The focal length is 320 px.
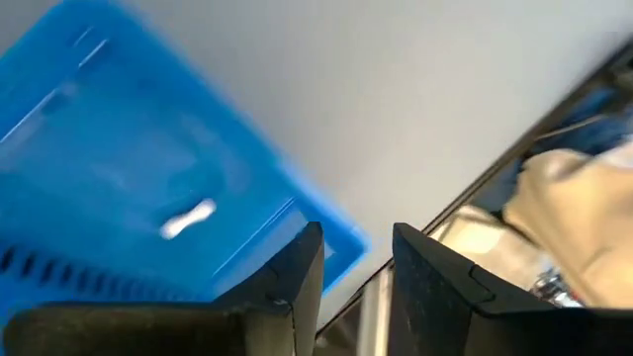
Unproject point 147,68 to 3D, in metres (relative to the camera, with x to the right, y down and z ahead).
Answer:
(-0.067, -0.044, 0.123)

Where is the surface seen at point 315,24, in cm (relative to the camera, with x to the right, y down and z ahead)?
(-0.2, -7.3, 14.9)

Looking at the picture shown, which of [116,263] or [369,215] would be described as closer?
[116,263]

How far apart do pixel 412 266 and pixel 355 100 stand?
12.4 cm

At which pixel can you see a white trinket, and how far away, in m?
(189,218), 0.167 m

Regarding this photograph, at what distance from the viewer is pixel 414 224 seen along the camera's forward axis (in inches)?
12.25

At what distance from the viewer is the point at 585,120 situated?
349 mm

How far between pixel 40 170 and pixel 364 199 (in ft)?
0.624

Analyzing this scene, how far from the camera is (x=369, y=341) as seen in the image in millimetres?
294

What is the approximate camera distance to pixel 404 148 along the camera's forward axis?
23.5cm

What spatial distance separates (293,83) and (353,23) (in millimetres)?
42

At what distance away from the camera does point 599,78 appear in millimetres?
318

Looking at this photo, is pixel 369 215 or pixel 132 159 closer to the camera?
pixel 132 159

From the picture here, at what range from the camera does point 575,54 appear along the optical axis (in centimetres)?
28.1

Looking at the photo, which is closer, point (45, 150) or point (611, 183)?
point (45, 150)

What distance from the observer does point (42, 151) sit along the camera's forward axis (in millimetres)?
121

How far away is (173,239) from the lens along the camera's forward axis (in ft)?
0.559
